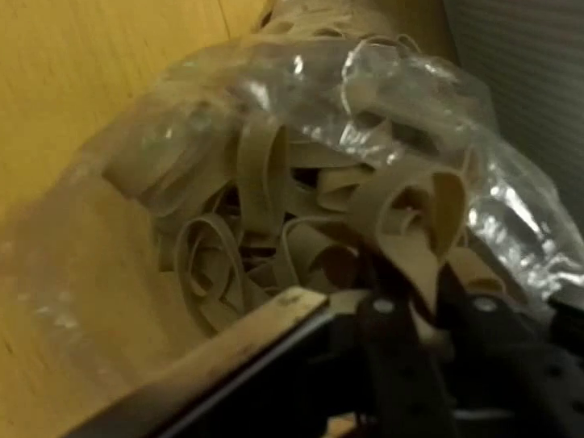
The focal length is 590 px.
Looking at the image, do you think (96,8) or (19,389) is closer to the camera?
(96,8)

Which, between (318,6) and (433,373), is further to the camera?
(318,6)

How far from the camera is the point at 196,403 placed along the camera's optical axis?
9.6 centimetres

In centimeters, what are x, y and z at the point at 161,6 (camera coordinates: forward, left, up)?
(32.0, 7.0, 11.4)

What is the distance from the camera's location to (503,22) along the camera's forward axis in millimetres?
264

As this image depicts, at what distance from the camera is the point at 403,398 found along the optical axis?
0.09m

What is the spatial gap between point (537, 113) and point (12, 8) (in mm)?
272

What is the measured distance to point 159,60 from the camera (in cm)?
33.1

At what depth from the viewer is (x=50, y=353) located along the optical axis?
40.2 centimetres

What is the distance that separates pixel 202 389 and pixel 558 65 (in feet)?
0.65

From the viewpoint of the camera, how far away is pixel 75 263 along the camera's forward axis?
0.38 meters

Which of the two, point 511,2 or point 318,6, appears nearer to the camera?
point 511,2

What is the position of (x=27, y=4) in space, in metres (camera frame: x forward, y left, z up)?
(0.317, 0.140, 0.114)

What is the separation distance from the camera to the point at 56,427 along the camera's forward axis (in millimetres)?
427

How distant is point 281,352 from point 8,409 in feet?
1.25

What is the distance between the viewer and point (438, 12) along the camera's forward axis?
327mm

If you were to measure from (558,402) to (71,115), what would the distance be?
1.035 feet
